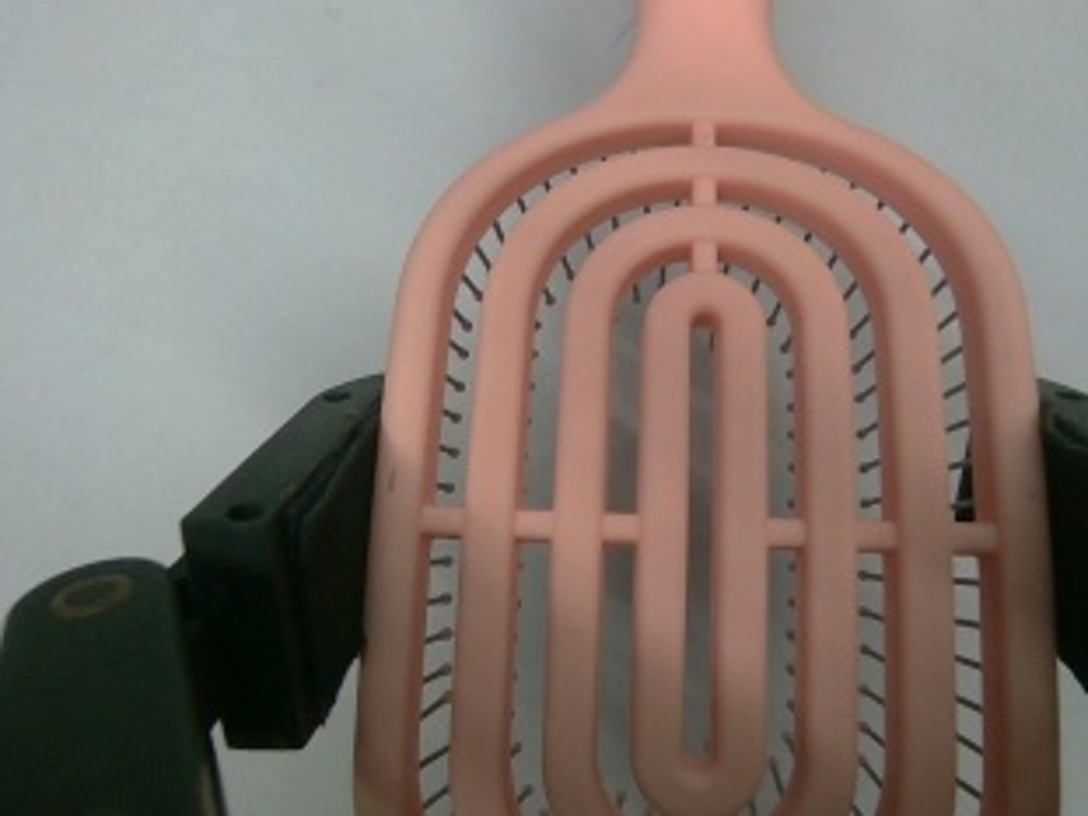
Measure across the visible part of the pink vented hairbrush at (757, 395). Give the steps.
Physical size ≈ 6.4 cm
Opposite edges: (390, 395), (1037, 395)
Size in the image = 1037 − 390 = 647 px
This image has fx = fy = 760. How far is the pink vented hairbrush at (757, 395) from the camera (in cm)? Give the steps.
Distance from the camera = focal length × physical size ÷ size in the image = 760 × 6.4 ÷ 647 = 7.5 cm
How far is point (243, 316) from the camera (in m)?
0.149
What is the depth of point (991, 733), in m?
0.069
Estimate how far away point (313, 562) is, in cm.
6.6
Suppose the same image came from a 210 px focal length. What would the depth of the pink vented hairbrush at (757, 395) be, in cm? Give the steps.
Distance from the camera = focal length × physical size ÷ size in the image = 210 × 6.4 ÷ 647 = 2.1 cm
